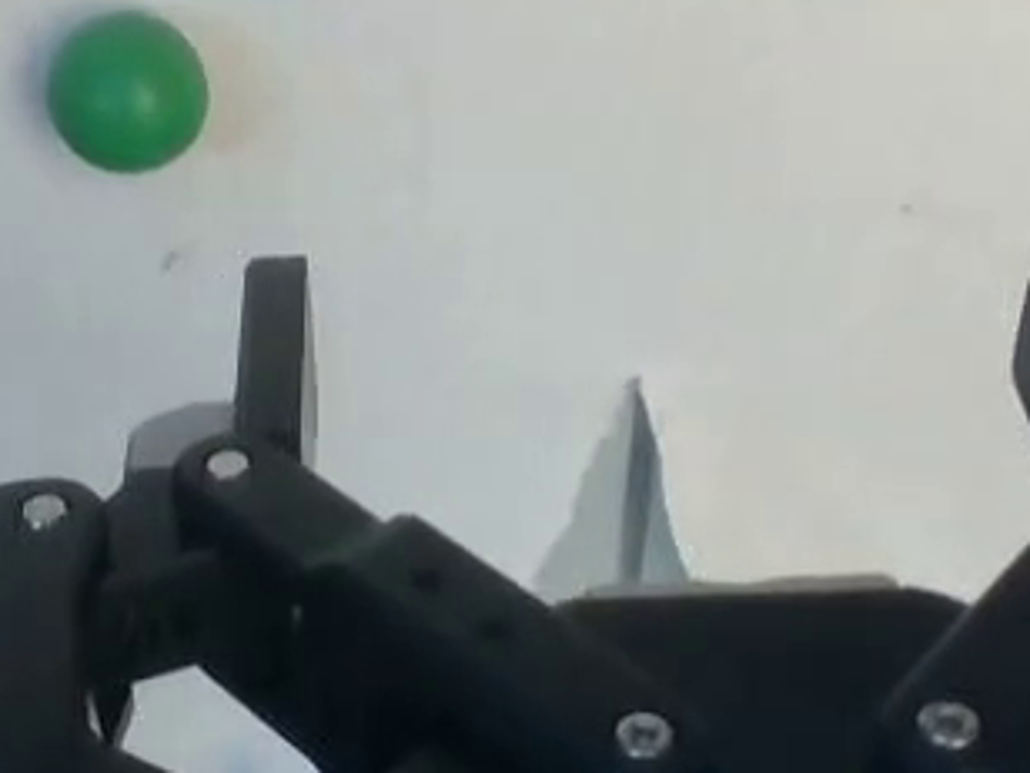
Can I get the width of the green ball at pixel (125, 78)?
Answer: 4.2 cm
